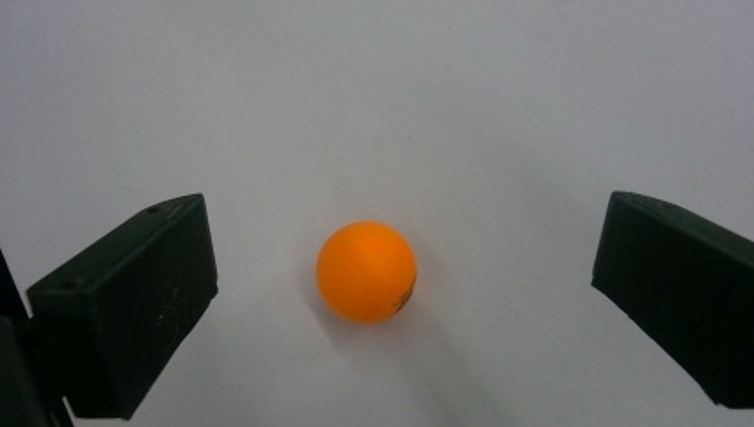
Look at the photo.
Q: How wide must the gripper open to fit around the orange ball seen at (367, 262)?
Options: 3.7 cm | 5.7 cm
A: 3.7 cm
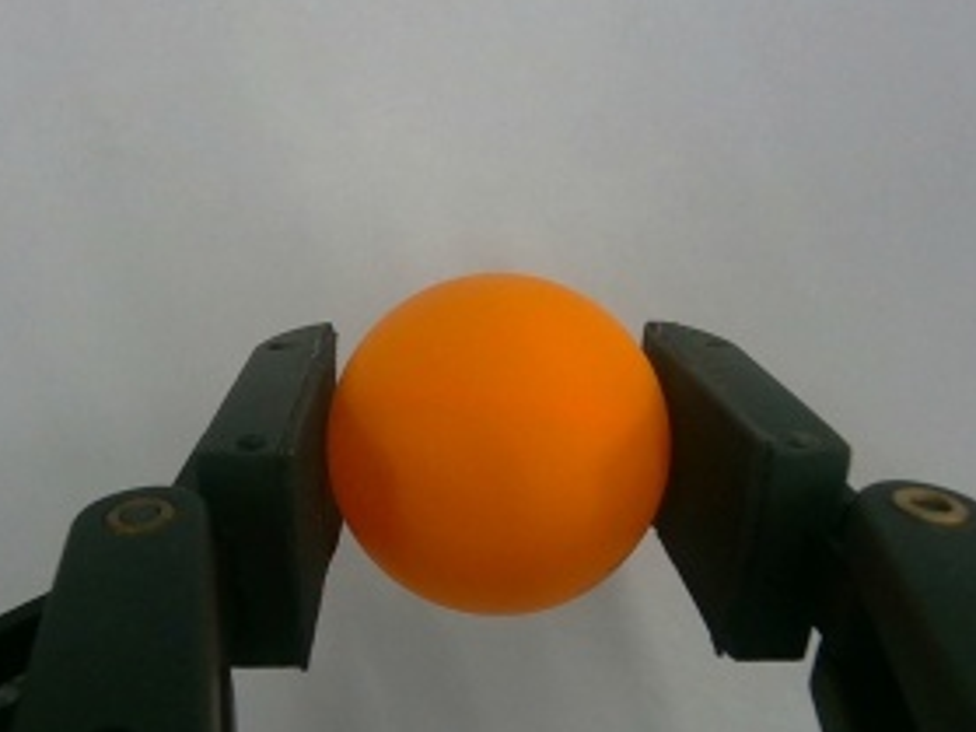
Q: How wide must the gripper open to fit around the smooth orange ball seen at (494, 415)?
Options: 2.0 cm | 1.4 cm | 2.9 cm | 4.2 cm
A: 4.2 cm
